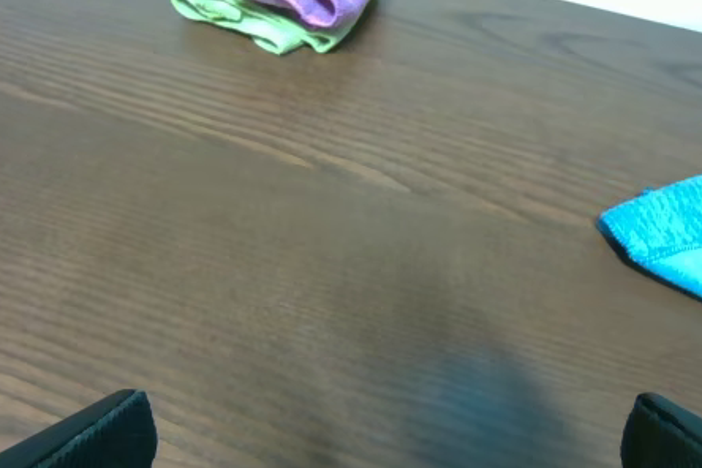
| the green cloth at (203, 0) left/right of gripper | Left. |
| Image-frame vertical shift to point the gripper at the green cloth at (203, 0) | Up. |
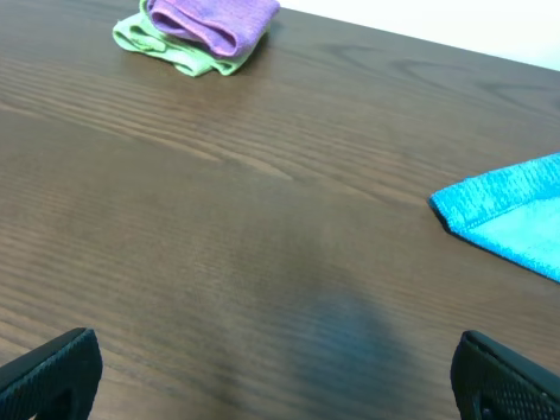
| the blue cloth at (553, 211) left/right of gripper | Right. |
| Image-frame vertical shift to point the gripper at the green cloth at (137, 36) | Up. |
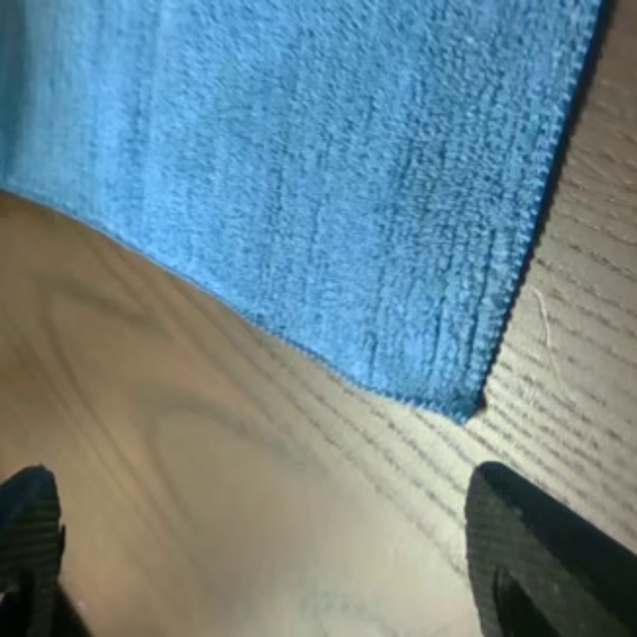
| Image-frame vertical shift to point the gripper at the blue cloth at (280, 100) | Up. |
